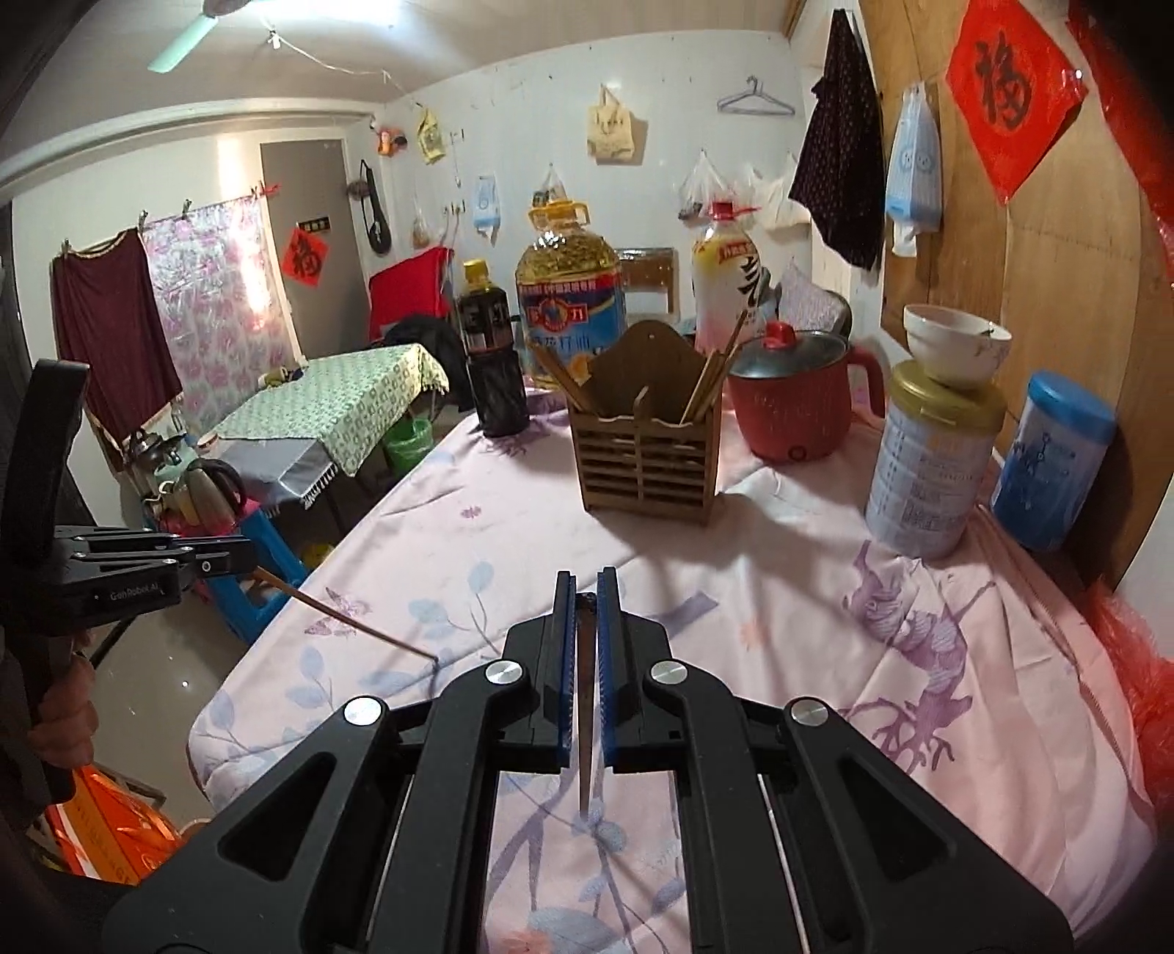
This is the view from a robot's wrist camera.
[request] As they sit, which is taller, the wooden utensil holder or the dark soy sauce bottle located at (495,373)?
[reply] dark soy sauce bottle
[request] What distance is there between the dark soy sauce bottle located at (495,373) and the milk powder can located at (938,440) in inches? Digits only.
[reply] 22.3
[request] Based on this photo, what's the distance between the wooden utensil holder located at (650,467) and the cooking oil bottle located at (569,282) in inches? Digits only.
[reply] 13.0
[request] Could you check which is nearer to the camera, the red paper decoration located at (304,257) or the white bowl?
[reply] white bowl
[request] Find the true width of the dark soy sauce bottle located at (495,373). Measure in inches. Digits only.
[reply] 2.7
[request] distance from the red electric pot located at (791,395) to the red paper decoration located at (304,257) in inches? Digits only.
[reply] 119.5
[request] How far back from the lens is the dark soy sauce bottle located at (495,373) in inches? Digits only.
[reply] 25.2
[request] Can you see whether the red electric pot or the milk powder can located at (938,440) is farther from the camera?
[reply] red electric pot
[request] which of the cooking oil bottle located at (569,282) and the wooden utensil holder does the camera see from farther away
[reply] cooking oil bottle
